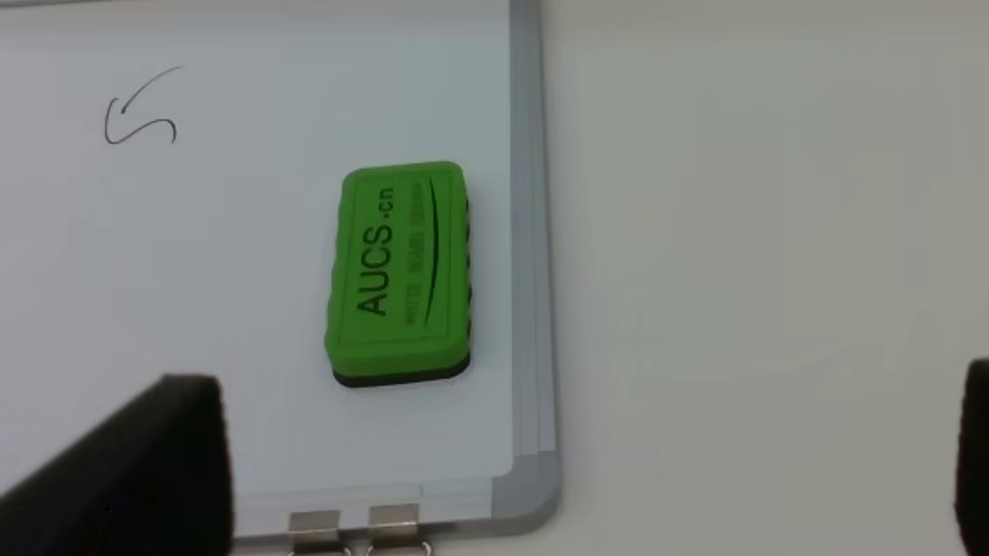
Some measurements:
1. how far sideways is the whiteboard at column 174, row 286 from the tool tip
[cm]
left 16.9
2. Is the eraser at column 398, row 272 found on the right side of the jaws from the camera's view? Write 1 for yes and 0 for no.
0
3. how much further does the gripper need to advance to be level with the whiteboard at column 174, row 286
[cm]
33.0
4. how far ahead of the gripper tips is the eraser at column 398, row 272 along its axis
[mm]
301
